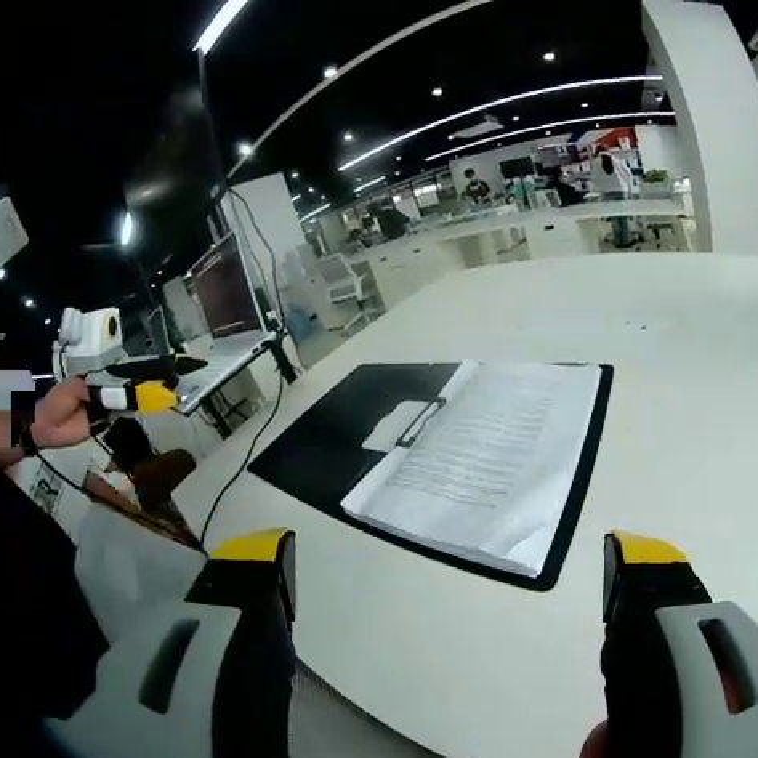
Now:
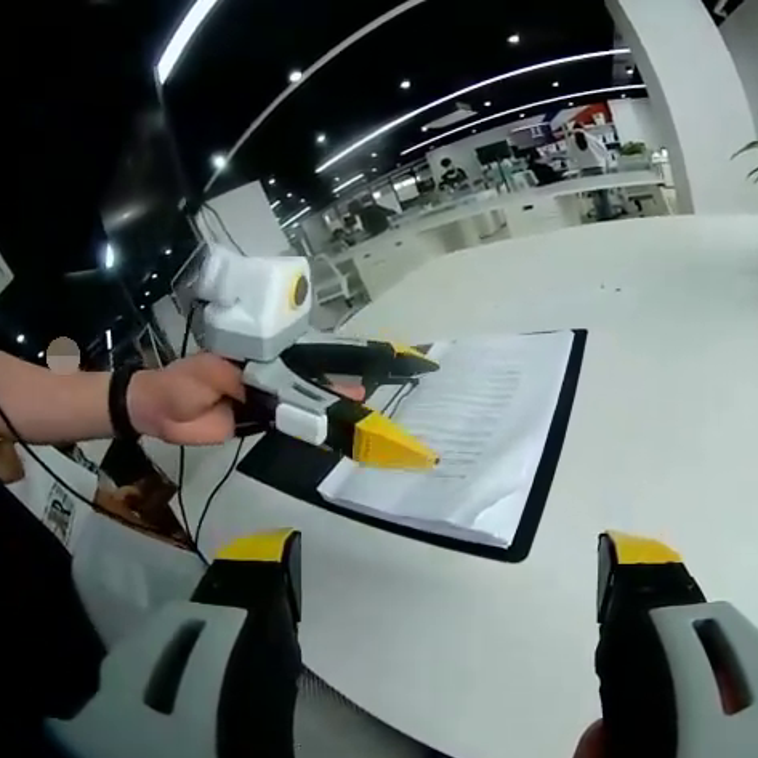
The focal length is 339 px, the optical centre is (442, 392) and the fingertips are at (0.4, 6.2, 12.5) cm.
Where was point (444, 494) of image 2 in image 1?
[475, 522]
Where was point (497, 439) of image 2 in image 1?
[528, 471]
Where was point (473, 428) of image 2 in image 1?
[503, 457]
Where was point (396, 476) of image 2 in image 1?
[424, 499]
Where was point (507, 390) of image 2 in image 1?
[536, 421]
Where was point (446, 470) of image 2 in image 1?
[476, 497]
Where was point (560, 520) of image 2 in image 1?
[587, 551]
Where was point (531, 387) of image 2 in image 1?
[560, 420]
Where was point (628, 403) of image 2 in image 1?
[652, 443]
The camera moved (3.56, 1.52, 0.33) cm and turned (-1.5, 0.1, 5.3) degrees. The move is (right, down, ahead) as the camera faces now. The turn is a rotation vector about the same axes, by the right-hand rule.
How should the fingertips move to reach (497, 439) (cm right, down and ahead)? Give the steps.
Match in image 1: (528, 471)
Lens distortion: too large to triangulate
Depth ~ 30.3 cm
Right of the camera = (x - centre x) * depth / focal length = (497 - 442) * 30.3 / 339 = 4.9 cm
Down from the camera = (y - centre y) * depth / focal length = (439 - 392) * 30.3 / 339 = 4.2 cm
Offset = (right, down, depth) - fingertips = (4.9, 4.2, 30.3) - (0.4, 6.2, 12.5) = (4.5, -2.0, 17.8) cm
If I closed now, would that point be between the fingertips? no
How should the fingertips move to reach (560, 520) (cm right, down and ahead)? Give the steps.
Match in image 1: (587, 551)
Lens distortion: too large to triangulate
Depth ~ 22.4 cm
Right of the camera ~ 8.6 cm
Down from the camera ~ 9.3 cm
Offset = (right, down, depth) - fingertips = (8.6, 9.3, 22.4) - (0.4, 6.2, 12.5) = (8.2, 3.1, 9.9) cm
If I closed now, would that point be between the fingertips? no
